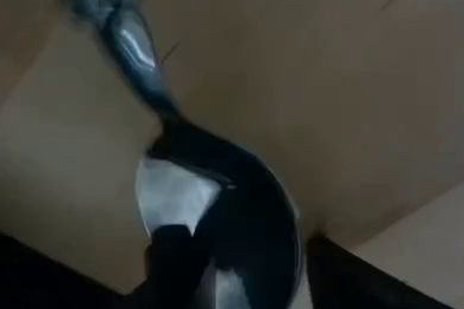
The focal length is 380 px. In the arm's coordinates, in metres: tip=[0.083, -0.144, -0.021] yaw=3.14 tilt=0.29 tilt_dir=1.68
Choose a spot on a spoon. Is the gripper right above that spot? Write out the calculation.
Spoon: at (217, 238)
Spot straight below the gripper: (265, 253)
Error right in the image ≈ -0.013 m
Error up in the image ≈ 0.006 m
Image right, in the arm's axes = (cos(yaw), sin(yaw)) = (cos(3.14), sin(3.14)) = (-1.000, 0.002)
Image up, in the arm's axes = (-sin(yaw), cos(yaw)) = (-0.002, -1.000)
Move = error right × image right + error up × image up = -0.013 × (-1.000, 0.002) + 0.006 × (-0.002, -1.000) = (0.013, -0.006) m
Goal = tip + move = (0.083, -0.144) + (0.013, -0.006) = (0.096, -0.150) m
Distance to move = √(0.013² + (-0.006)²) = 0.014 m
Lined up (within 0.02 m)? 0.014 < 0.02, so yes
